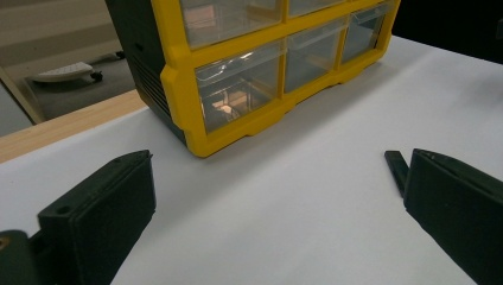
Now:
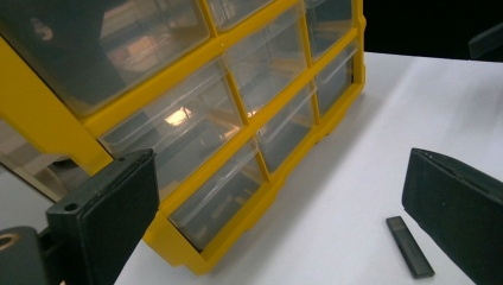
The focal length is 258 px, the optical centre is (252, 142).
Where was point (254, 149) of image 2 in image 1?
[282, 49]
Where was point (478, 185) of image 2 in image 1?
on the gripper
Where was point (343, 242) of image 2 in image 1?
[341, 161]
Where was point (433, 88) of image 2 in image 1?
[446, 72]
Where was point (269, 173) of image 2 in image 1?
[283, 93]
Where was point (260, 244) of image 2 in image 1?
[260, 148]
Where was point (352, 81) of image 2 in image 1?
[375, 46]
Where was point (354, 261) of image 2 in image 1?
[348, 176]
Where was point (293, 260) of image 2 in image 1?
[291, 165]
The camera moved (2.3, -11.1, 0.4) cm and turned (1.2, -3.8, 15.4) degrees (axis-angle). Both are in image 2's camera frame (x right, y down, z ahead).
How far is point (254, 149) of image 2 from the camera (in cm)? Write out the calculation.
Match in image 1: (282, 49)
Lens distortion: small
Without the rotation = (282, 49) rotated by (-1.2, 3.8, -15.4) degrees = (274, 48)
Shift in y = 48 − 149 = -101 px
Pixels from centre = 48 − 142 = -94 px
Depth = (focal length × move down − pixels from centre × move ahead) / shift = (258 × (-11.1) − (-94) × 0.4) / (-101) = (-2863.8 − (-37.6)) / (-101) = -2826.2 / (-101) = 28.0 cm
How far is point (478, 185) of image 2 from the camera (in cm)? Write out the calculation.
Match in image 1: it moves with the camera, so can't triangulate
Depth ≈ 6.6 cm
